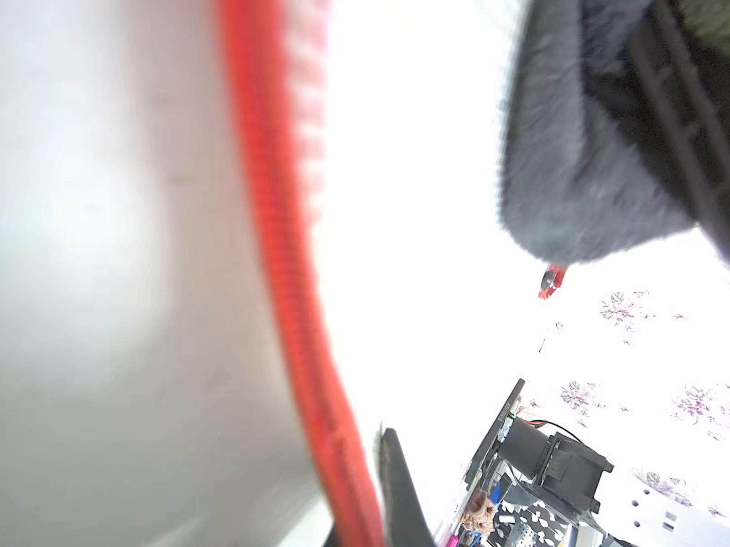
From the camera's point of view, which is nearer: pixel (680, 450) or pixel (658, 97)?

pixel (658, 97)

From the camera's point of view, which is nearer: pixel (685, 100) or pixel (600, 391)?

pixel (685, 100)

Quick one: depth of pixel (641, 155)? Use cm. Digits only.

8.5

